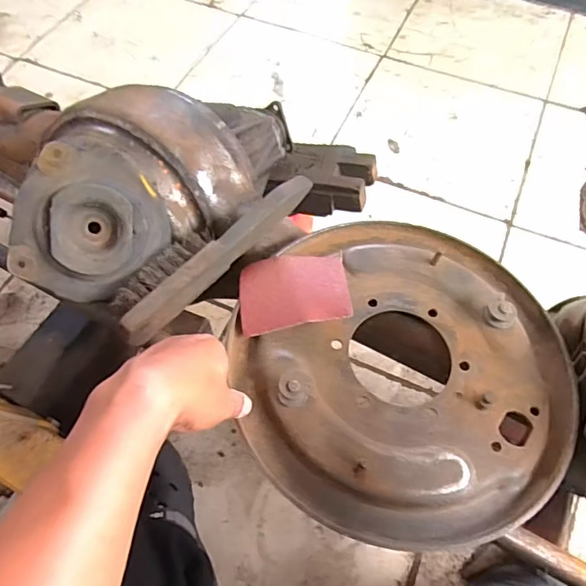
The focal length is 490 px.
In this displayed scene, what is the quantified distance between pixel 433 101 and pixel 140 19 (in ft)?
2.453

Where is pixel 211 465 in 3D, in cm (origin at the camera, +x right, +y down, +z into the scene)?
(-12.2, 25.8, 73.8)

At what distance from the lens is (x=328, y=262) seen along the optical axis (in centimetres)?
47.8

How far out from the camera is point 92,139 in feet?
1.587

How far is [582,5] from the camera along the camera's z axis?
1.302m

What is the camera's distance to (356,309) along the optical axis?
46.6 cm

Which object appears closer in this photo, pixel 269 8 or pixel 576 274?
pixel 576 274

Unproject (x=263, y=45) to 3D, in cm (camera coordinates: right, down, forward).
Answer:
(-7.2, -61.0, 121.5)

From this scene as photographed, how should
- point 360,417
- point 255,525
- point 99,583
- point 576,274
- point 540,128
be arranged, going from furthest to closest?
point 540,128 → point 576,274 → point 255,525 → point 360,417 → point 99,583

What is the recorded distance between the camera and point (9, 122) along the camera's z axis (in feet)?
1.912

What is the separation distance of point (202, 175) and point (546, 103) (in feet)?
3.205

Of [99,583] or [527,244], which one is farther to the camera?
[527,244]

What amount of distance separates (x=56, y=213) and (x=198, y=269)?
13.0 cm

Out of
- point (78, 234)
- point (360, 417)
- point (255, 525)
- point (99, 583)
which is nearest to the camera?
point (99, 583)

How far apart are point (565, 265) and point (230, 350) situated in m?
0.729

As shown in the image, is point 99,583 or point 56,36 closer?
point 99,583

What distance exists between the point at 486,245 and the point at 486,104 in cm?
40.0

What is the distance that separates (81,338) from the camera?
663 mm

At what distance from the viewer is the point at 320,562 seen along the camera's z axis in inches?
26.51

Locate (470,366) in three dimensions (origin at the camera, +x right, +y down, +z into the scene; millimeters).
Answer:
(159, 65, 441)

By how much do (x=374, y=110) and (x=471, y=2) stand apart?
0.500 m

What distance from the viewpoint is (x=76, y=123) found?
0.508m

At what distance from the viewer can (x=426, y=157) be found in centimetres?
104.8
